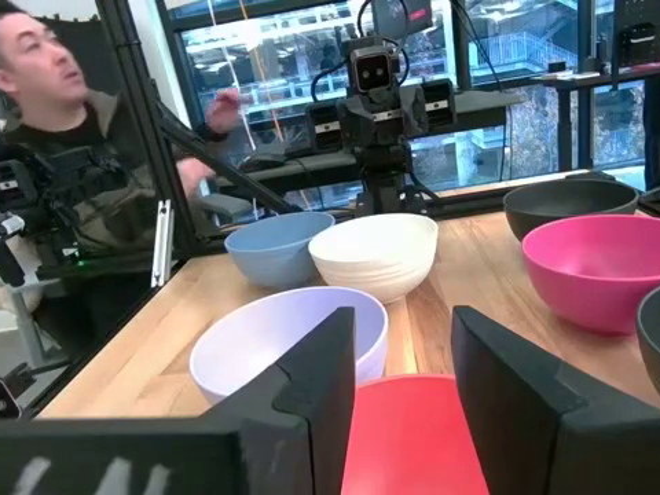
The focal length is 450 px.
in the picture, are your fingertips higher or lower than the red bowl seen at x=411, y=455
higher
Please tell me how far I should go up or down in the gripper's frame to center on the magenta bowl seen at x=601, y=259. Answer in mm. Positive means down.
+119
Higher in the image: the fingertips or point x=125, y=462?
the fingertips
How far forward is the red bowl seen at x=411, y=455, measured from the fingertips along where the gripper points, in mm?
108
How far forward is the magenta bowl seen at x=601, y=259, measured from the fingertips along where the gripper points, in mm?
343
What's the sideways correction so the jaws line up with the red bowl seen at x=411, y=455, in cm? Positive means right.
+1.6
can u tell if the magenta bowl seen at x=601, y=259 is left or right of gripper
right
